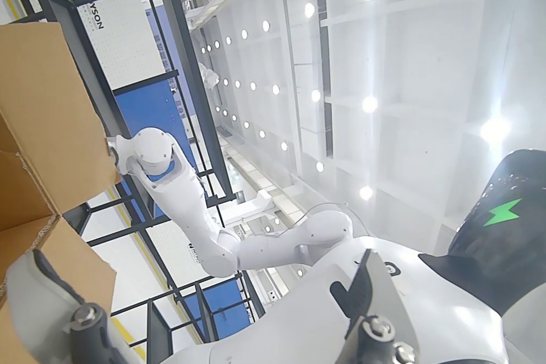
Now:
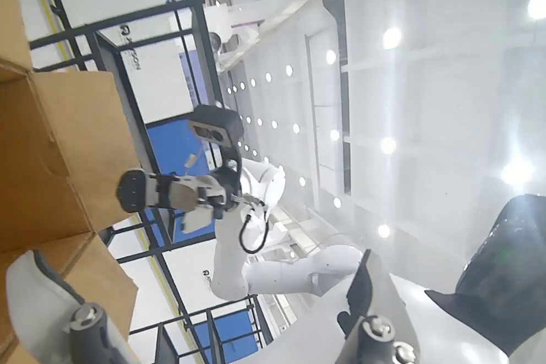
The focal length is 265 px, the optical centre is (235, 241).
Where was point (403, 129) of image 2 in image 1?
[385, 87]
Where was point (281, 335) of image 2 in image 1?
[271, 305]
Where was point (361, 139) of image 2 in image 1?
[343, 98]
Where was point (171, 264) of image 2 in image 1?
[156, 239]
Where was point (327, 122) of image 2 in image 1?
[308, 82]
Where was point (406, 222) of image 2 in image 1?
[387, 184]
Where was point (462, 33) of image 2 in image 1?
out of view
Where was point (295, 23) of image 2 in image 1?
out of view
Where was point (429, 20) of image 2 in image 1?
out of view
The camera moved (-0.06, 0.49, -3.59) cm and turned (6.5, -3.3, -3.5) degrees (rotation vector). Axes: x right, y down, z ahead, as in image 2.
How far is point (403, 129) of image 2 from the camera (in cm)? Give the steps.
Match in image 1: (385, 87)
Lens distortion: too large to triangulate
Depth ~ 385.4 cm
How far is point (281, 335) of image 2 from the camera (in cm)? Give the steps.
Match in image 1: (271, 305)
Lens distortion: small
Without the rotation = (271, 305) rotated by (-6.5, 3.3, 3.5) degrees = (283, 341)
Disparity in y = 341 - 335 = 6 px, too small to triangulate
Depth ~ 53.4 cm
